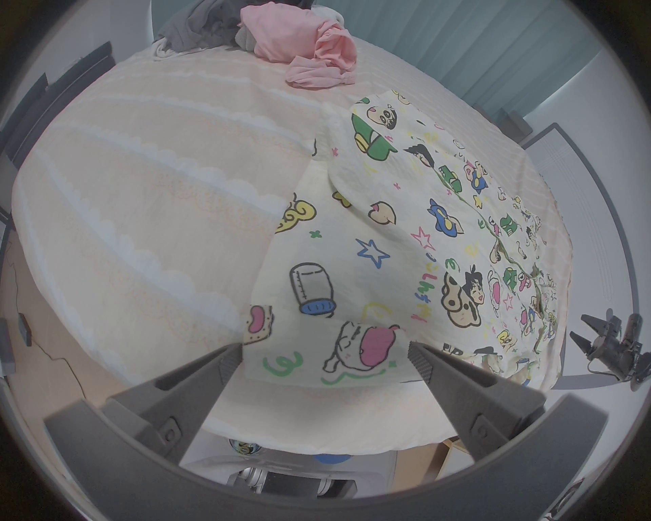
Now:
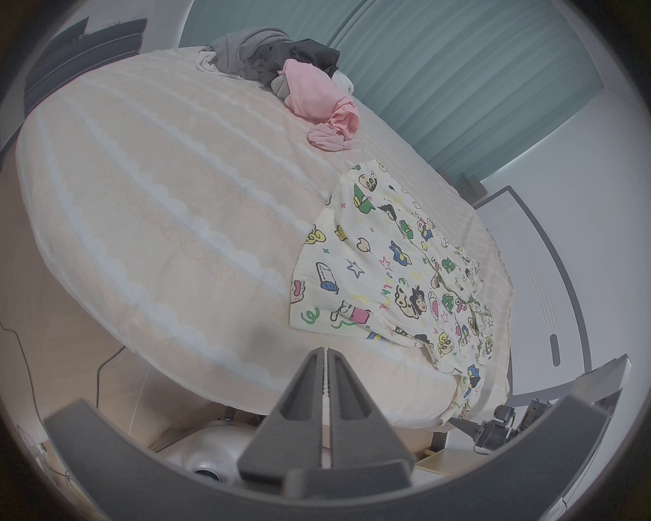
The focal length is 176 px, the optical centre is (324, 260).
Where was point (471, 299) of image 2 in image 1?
[535, 270]
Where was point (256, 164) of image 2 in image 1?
[201, 133]
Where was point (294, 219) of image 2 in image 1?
[253, 196]
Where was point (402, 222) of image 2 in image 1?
[443, 168]
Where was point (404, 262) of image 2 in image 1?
[452, 231]
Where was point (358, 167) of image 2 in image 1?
[366, 100]
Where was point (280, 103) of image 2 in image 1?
[249, 56]
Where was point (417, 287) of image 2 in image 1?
[472, 268]
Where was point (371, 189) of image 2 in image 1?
[390, 126]
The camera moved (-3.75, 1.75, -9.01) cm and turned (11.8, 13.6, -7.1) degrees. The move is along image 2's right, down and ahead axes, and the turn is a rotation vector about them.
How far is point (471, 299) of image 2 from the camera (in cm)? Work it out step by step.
Same point in image 1: (535, 270)
Lens distortion: too large to triangulate
Estimated depth ≈ 39.3 cm
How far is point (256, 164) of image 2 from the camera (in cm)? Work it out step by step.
Same point in image 1: (201, 133)
Lens distortion: too large to triangulate
Estimated depth ≈ 20.4 cm
